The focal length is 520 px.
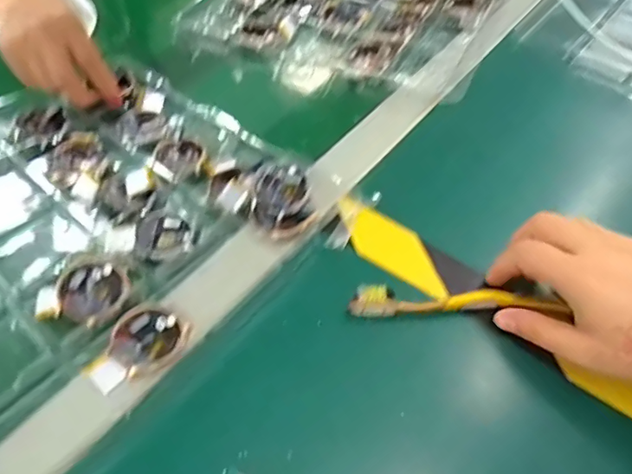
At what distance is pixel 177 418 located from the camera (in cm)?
31.1

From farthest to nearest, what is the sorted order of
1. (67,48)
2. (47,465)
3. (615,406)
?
(67,48)
(615,406)
(47,465)

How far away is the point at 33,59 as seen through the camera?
437 mm

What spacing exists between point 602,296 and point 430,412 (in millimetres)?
130

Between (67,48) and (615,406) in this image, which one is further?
(67,48)

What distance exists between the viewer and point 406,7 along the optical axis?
0.592 m

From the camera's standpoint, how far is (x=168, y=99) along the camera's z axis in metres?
0.490

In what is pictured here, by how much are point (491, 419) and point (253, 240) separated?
199mm

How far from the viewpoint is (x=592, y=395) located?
0.322m

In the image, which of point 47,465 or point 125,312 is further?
point 125,312

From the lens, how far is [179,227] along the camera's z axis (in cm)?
39.1

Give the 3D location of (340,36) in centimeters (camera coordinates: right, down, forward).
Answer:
(2.6, -21.4, 55.9)

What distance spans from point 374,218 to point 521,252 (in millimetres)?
110

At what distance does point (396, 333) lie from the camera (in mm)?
360

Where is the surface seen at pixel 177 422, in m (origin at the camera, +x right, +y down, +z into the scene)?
(-0.082, 0.110, 0.310)

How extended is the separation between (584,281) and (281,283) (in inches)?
7.44

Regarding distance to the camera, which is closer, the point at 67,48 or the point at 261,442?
the point at 261,442

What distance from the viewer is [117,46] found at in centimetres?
77.0

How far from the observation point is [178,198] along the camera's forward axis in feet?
1.402

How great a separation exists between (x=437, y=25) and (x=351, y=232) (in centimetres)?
31.5

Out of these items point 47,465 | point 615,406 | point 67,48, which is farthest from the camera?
point 67,48

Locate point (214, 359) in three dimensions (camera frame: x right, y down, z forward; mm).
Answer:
(-65, 78, 334)

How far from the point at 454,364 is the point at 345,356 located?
0.073 meters
